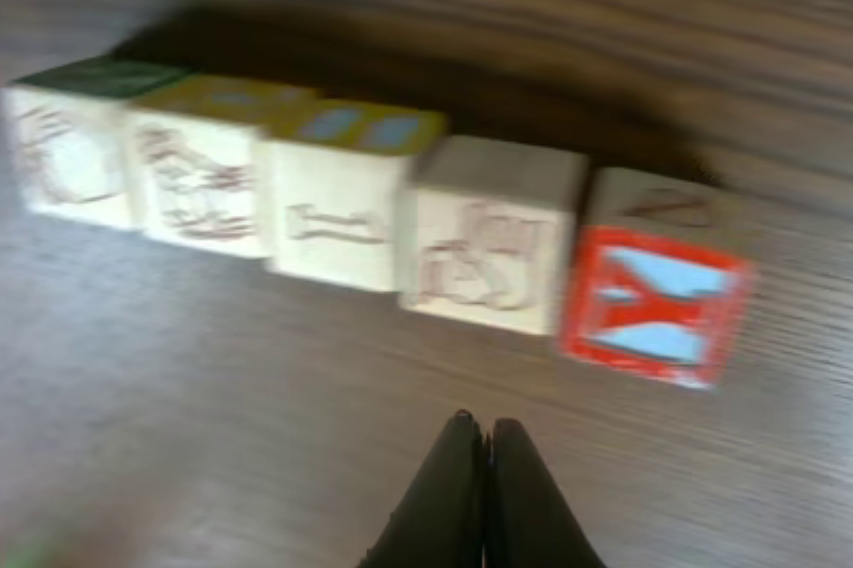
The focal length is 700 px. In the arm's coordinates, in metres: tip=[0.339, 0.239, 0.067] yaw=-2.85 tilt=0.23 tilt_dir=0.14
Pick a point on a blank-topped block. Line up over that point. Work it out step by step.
Blank-topped block: pixel (494, 191)
Going straight down, the gripper lands at: (533, 291)
Offset right in the picture ~ -0.009 m
Offset up in the picture ~ 0.018 m
Picture right, in the arm's axes = (cos(yaw), sin(yaw)) = (cos(-2.85), sin(-2.85)) = (-0.958, -0.287)
Picture up, in the arm's axes = (-sin(yaw), cos(yaw)) = (0.287, -0.958)
Move = offset right * picture right + offset up * picture up = -0.009 * (-0.958, -0.287) + 0.018 * (0.287, -0.958) = (0.014, -0.015) m
Target = tip + move = (0.339, 0.239) + (0.014, -0.015) = (0.353, 0.224) m
Distance to move = sqrt(0.014**2 + (-0.015)**2) = 0.021 m
Already lined up (within 0.02 m)? 0.021 >= 0.02, so no
